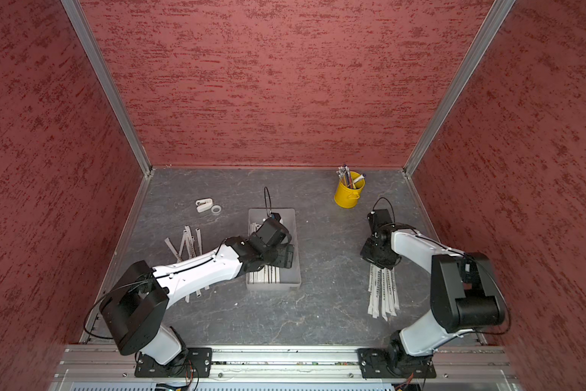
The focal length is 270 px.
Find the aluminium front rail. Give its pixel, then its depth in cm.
(457, 361), 77.4 cm
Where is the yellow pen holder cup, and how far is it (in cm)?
(347, 197), 104.5 cm
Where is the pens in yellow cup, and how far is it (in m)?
(343, 171), 0.976 m
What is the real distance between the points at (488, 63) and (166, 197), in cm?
119.9
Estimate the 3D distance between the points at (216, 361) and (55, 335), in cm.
43.6
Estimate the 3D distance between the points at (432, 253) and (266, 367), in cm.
53.0
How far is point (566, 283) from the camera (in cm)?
61.6
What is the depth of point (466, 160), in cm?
92.7
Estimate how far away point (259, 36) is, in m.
0.835
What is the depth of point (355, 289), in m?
0.892
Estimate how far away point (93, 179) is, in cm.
88.3
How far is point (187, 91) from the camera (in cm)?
98.6
